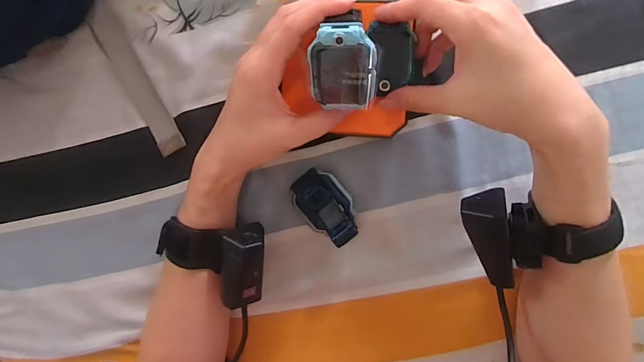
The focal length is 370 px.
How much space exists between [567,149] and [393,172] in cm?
13.2

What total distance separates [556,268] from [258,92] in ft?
0.78

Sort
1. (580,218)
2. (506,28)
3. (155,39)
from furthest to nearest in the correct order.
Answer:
(155,39) → (580,218) → (506,28)

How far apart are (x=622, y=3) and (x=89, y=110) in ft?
1.50

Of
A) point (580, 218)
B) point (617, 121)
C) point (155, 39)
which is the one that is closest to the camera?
point (580, 218)

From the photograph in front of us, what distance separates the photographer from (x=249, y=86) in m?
0.25

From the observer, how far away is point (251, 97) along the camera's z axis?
25.0 cm

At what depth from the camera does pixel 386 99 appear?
0.896 ft

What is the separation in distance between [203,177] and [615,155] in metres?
0.33

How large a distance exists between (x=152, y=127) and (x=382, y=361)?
0.29m

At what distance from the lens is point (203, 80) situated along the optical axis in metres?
0.32

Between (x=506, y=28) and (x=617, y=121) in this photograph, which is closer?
(x=506, y=28)

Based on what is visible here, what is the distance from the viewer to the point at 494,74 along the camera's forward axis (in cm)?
21.4

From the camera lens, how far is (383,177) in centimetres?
32.0

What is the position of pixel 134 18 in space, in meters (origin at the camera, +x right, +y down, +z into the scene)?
(-0.168, -0.145, 0.333)

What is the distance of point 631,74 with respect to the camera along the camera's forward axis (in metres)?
0.29

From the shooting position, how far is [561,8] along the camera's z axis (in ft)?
0.95

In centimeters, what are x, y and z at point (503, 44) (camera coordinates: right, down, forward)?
(10.2, -7.7, 20.9)

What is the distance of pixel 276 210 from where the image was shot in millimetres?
333

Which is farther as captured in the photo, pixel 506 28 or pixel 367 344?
pixel 367 344

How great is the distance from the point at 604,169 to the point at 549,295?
10.1 centimetres

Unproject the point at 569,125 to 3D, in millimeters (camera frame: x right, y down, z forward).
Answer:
(140, -31, 210)

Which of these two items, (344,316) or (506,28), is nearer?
(506,28)
